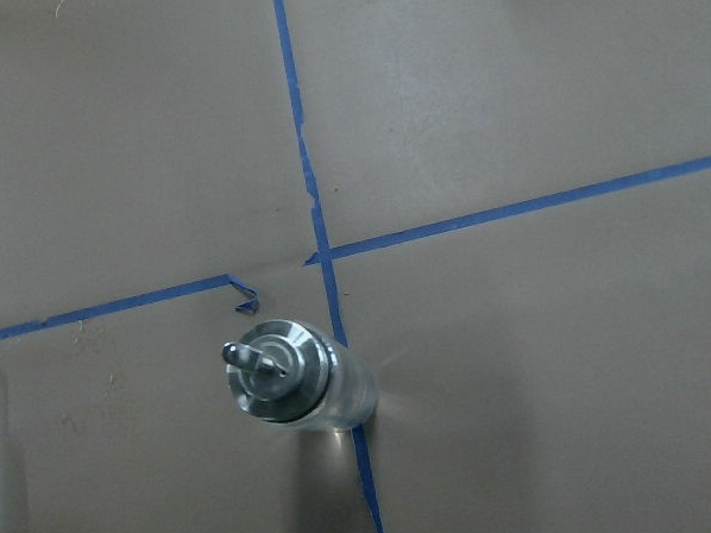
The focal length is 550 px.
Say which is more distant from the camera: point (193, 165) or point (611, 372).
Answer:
point (193, 165)
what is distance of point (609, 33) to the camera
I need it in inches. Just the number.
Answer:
19.3
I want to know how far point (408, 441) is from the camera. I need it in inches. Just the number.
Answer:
16.6
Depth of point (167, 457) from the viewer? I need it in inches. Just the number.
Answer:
17.5
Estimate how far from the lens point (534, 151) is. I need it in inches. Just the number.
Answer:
18.5
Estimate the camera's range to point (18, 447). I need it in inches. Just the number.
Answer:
18.3
